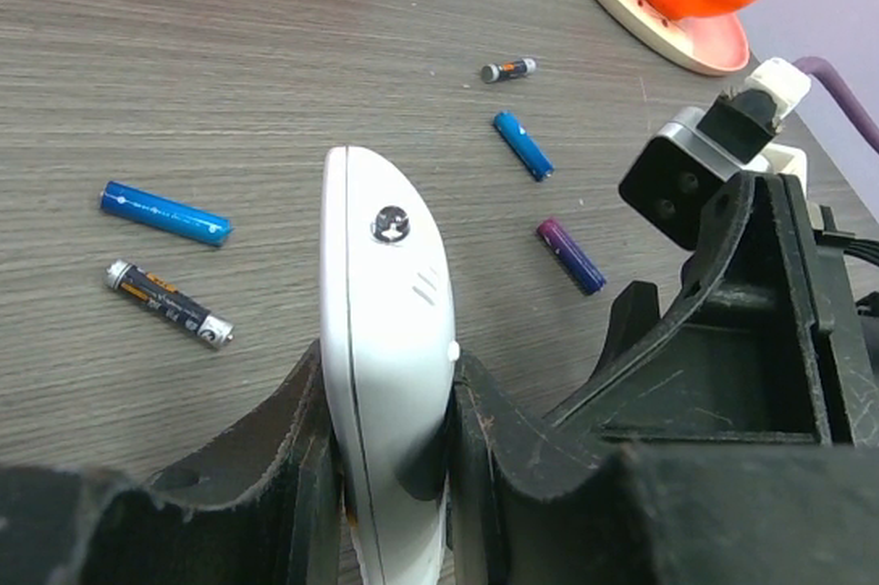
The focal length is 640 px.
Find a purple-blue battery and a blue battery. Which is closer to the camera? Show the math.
Purple-blue battery: at (569, 252), depth ≈ 30.8 cm
Blue battery: at (125, 202), depth ≈ 20.8 cm
Compare the depths: 20.8 < 30.8
Closer to the camera: blue battery
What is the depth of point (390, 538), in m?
0.122
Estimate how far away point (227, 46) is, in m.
0.279
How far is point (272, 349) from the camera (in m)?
0.216
